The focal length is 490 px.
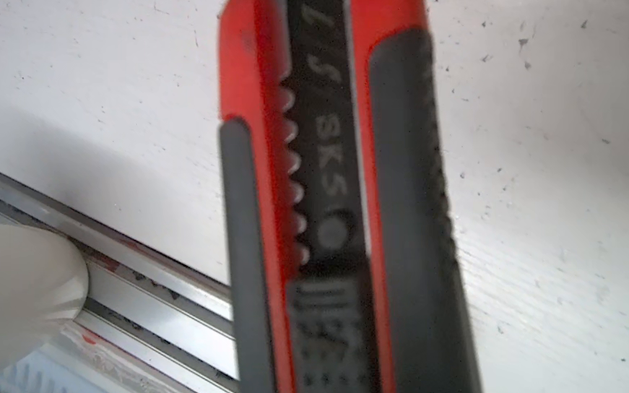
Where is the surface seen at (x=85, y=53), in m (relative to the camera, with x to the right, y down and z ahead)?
(-0.133, -0.080, 0.306)

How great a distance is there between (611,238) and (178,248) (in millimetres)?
228

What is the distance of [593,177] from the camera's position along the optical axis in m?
0.20

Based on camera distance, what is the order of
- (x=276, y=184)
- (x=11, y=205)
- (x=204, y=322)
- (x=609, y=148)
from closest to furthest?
(x=276, y=184) → (x=609, y=148) → (x=204, y=322) → (x=11, y=205)

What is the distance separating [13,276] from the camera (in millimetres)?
285

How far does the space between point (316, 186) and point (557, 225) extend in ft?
0.58

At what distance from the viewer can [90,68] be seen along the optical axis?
30.6cm

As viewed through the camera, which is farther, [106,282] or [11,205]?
[11,205]

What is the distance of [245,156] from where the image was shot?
65 mm

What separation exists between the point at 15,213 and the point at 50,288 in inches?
2.97

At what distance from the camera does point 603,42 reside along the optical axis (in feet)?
0.61

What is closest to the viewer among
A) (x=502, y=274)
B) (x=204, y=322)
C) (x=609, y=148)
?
(x=609, y=148)

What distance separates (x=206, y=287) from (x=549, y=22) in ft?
0.73

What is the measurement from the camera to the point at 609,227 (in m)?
0.20

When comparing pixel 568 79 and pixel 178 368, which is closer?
pixel 568 79

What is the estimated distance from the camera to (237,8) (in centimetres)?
6.5

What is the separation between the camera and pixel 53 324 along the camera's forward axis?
1.008 feet

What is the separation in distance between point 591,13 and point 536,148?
58 mm

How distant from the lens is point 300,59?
65 millimetres

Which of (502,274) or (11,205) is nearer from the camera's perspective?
(502,274)

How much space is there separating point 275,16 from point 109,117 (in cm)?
26.7

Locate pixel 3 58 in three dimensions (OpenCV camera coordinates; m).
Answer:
(-0.194, -0.084, 0.335)

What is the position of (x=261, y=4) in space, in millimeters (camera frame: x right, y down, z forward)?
(-7, -24, 64)
